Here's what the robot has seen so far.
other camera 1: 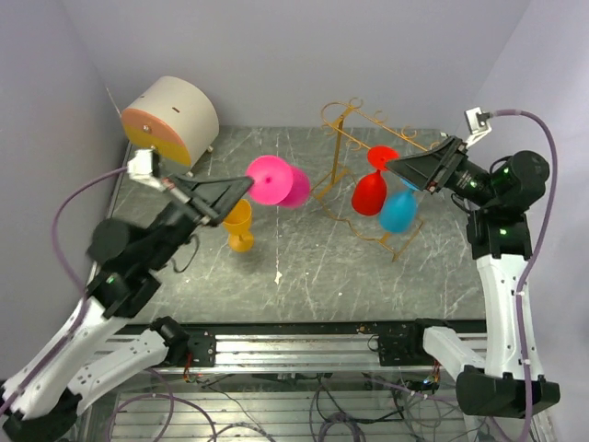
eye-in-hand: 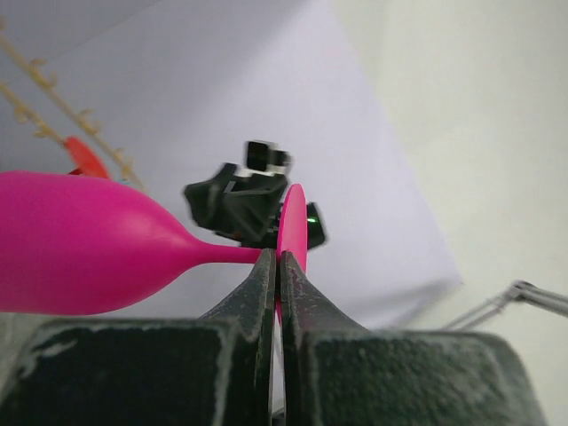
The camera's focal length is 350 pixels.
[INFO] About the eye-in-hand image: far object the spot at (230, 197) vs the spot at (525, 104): spot at (525, 104)
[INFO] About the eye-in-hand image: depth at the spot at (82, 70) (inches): 32.0
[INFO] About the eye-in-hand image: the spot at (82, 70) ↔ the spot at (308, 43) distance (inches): 21.4
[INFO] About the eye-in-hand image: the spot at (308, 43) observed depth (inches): 33.2
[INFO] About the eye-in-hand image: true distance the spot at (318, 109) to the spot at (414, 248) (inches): 17.4
